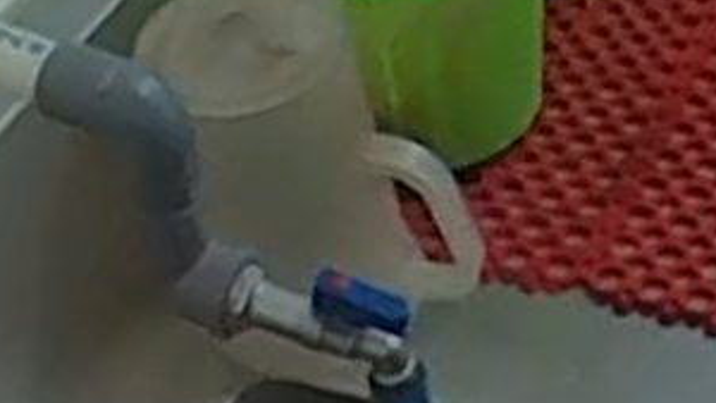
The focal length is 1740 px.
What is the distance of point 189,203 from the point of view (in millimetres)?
598

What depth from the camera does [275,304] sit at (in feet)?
1.999

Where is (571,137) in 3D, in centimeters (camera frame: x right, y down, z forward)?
(11.4, -3.4, 92.3)

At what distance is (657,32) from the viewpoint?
97.9 cm

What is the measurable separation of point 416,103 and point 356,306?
12.19 inches

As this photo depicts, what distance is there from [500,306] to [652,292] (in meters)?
0.077

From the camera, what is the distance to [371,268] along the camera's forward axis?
0.814m

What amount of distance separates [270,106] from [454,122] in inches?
7.70

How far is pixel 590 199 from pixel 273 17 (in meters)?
0.212

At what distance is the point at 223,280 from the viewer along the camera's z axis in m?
0.612

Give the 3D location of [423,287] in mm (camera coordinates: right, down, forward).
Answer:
(31, 41, 835)

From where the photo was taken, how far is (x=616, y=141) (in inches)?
36.09

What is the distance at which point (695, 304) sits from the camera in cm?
83.2

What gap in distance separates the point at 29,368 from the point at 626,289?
0.281 m

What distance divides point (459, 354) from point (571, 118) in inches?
7.48

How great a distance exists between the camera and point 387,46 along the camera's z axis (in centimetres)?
84.4

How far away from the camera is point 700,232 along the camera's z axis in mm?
865

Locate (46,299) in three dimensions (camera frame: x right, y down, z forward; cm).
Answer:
(-13.0, 4.1, 74.8)
